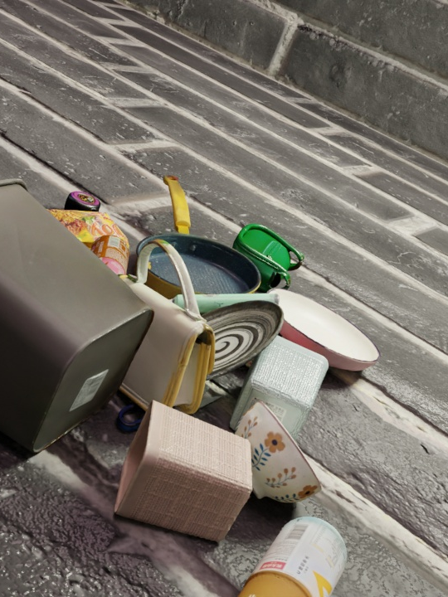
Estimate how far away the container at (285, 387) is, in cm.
92.3
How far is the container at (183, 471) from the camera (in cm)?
74.2
